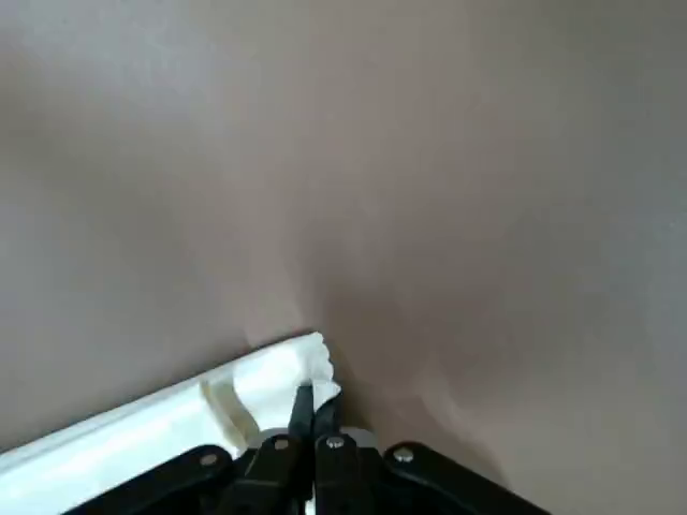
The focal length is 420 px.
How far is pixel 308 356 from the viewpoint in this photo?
156 mm

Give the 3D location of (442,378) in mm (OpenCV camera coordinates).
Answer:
(35, 43, 149)

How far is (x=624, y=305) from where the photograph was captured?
137 mm

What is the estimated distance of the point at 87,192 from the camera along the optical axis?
7.03 inches

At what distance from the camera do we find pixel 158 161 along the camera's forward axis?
17.2 cm

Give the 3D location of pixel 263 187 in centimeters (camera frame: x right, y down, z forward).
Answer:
(-3.2, -2.8, 16.2)

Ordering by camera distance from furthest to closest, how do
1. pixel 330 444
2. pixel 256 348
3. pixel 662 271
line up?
pixel 256 348, pixel 662 271, pixel 330 444

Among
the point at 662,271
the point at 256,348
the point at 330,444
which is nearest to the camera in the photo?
the point at 330,444

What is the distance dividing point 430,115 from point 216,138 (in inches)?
3.32

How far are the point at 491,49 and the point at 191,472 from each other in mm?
159

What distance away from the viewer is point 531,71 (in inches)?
5.59

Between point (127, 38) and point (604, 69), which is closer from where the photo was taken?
point (604, 69)

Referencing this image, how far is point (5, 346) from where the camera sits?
7.44 inches

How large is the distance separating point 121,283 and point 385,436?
125 mm

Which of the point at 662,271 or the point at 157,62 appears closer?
the point at 662,271

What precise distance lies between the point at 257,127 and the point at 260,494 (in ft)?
0.422

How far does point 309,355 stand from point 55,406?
0.122m

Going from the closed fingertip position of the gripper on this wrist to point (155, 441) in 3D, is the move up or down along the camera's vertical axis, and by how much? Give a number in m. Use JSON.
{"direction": "down", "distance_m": 0.020}

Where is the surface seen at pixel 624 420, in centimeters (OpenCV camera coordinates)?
(9.3, 5.4, 13.7)

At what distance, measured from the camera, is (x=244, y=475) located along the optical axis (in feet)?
0.309

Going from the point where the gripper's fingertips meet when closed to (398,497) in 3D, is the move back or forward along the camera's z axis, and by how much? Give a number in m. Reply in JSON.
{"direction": "back", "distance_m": 0.057}

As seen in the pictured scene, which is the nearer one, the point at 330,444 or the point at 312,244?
the point at 330,444

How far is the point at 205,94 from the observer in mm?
167

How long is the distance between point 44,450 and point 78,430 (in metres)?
0.018

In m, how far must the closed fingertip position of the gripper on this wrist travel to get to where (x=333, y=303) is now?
0.038

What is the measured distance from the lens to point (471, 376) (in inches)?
5.79

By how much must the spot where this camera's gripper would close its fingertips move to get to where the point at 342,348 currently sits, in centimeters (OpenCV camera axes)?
(0.8, -2.1, 0.1)
